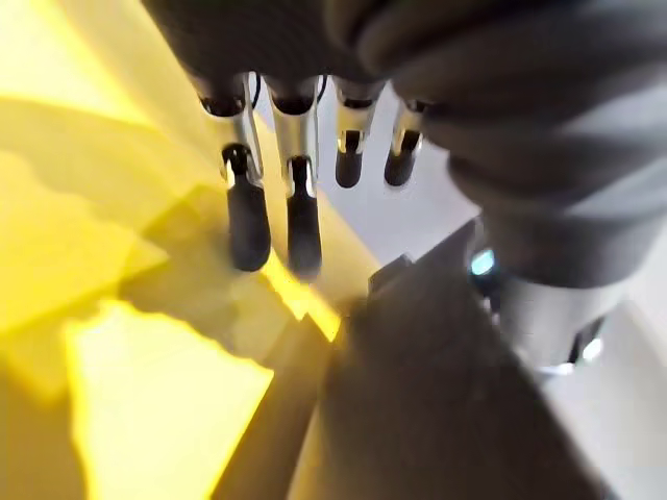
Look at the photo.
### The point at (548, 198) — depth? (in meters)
Roughly 0.055m

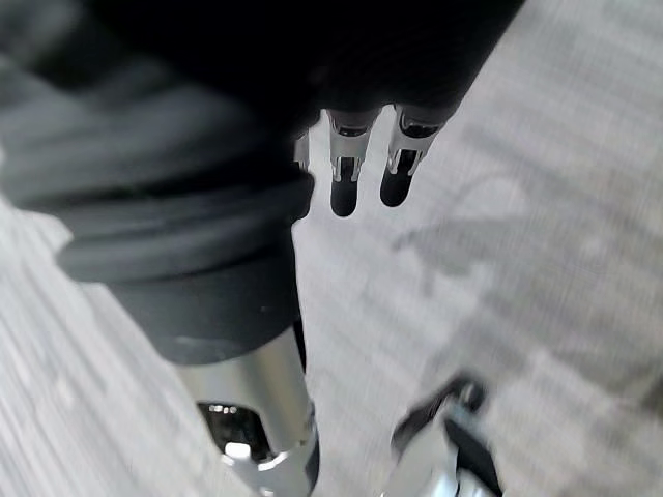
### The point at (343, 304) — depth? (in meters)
Roughly 0.591m

